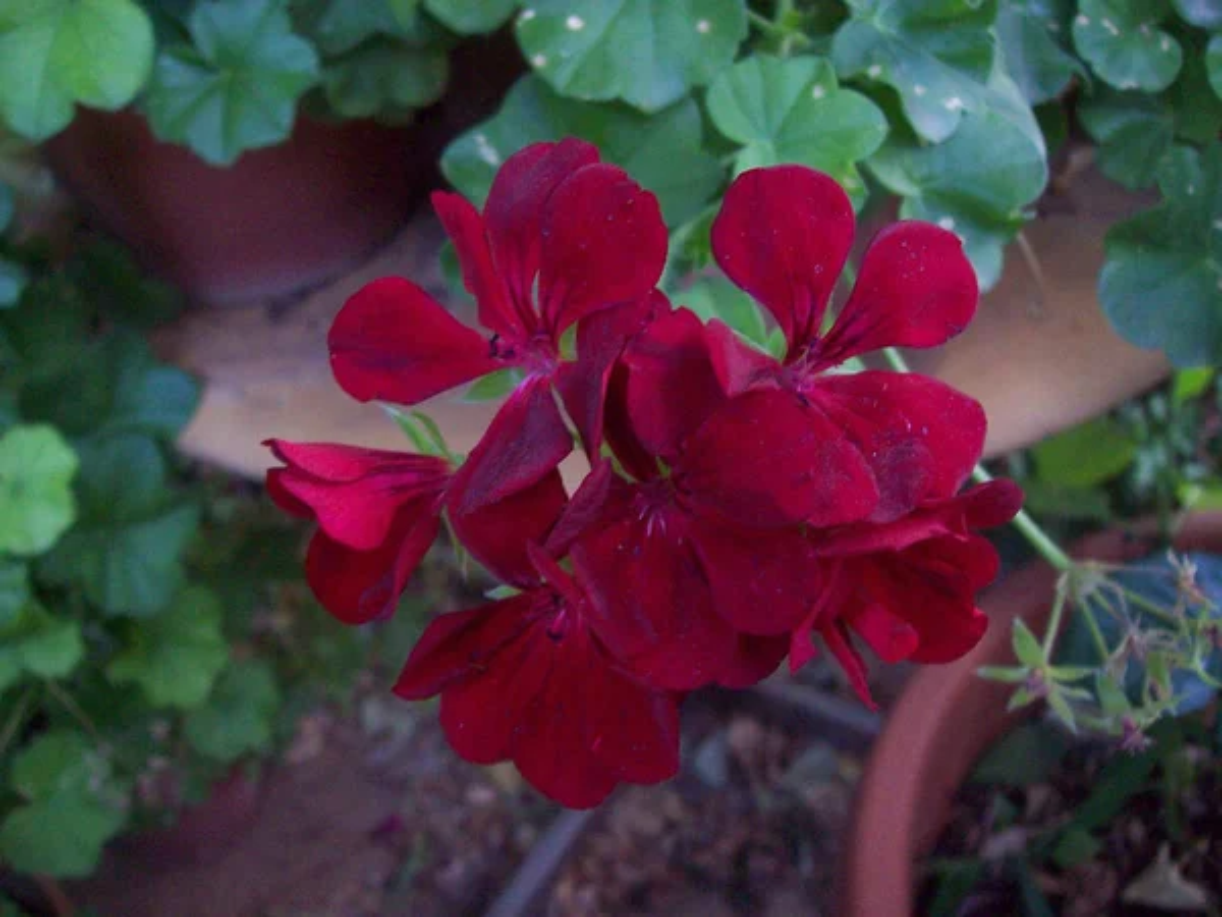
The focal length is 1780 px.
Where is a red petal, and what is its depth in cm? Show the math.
Pixel: (774, 465)
Edges: (685, 447), (874, 486)
Size in the image = √((874 − 685)² + (486 − 447)²) = 193 px
Physical size ≈ 2.4 cm
Depth = focal length × physical size / size in the image = 1780 × 2.4 / 193 = 22.1 cm
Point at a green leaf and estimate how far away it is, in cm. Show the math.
Pixel: (601, 127)
Edges: (459, 137), (715, 159)
Size in the image = √((715 − 459)² + (159 − 137)²) = 257 px
Physical size ≈ 4.7 cm
Depth = focal length × physical size / size in the image = 1780 × 4.7 / 257 = 32.6 cm
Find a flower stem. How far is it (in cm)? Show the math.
Pixel: (984, 477)
Edges: (884, 349), (1064, 571)
Size in the image = √((1064 − 884)² + (571 − 349)²) = 286 px
Physical size ≈ 4.8 cm
Depth = focal length × physical size / size in the image = 1780 × 4.8 / 286 = 29.9 cm
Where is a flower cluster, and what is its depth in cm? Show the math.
Pixel: (673, 465)
Edges: (312, 545), (966, 398)
Size in the image = √((966 − 312)² + (545 − 398)²) = 670 px
Physical size ≈ 9.0 cm
Depth = focal length × physical size / size in the image = 1780 × 9.0 / 670 = 23.9 cm
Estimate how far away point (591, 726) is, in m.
0.249
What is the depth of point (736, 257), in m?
0.238
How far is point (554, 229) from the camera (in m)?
0.237
